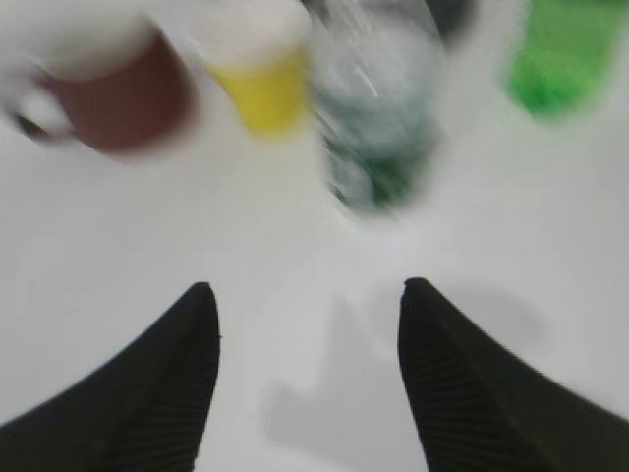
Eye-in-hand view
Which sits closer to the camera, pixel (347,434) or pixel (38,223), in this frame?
pixel (347,434)

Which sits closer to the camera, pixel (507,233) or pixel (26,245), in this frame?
pixel (507,233)

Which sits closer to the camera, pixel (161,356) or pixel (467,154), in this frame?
pixel (161,356)

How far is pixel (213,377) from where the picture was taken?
approx. 4.5 inches

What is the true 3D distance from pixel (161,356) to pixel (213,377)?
approx. 1.3 inches

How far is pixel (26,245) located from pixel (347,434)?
approx. 9.2 inches

